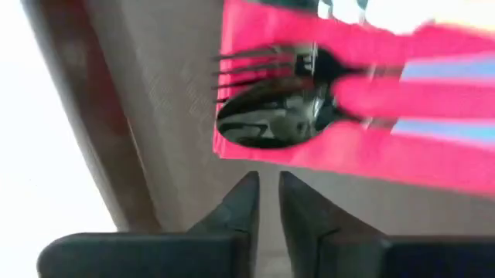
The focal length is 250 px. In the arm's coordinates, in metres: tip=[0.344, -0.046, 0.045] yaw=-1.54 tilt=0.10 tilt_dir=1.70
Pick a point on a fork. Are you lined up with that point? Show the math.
Fork: at (327, 65)
Where the gripper would land: (273, 158)
Offset right in the image ≈ 0.023 m
Offset up in the image ≈ 0.048 m
Image right, in the arm's axes = (cos(yaw), sin(yaw)) = (cos(-1.54), sin(-1.54)) = (0.031, -1.000)
Image up, in the arm's axes = (-sin(yaw), cos(yaw)) = (1.000, 0.031)
Move = offset right × image right + offset up × image up = 0.023 × (0.031, -1.000) + 0.048 × (1.000, 0.031) = (0.049, -0.022) m
New position = tip + move = (0.344, -0.046) + (0.049, -0.022) = (0.393, -0.068) m
Distance to move = √(0.049² + (-0.022)²) = 0.054 m
Lined up (within 0.02 m)? 0.054 ≥ 0.02, so no
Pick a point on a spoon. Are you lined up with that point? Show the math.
Spoon: at (266, 123)
Where the gripper would land: (273, 158)
Offset right in the image ≈ -0.004 m
Offset up in the image ≈ 0.023 m
Image right, in the arm's axes = (cos(yaw), sin(yaw)) = (cos(-1.54), sin(-1.54)) = (0.031, -1.000)
Image up, in the arm's axes = (-sin(yaw), cos(yaw)) = (1.000, 0.031)
Move = offset right × image right + offset up × image up = -0.004 × (0.031, -1.000) + 0.023 × (1.000, 0.031) = (0.023, 0.005) m
New position = tip + move = (0.344, -0.046) + (0.023, 0.005) = (0.367, -0.041) m
Distance to move = √(0.023² + 0.005²) = 0.024 m
Lined up (within 0.02 m)? 0.024 ≥ 0.02, so no
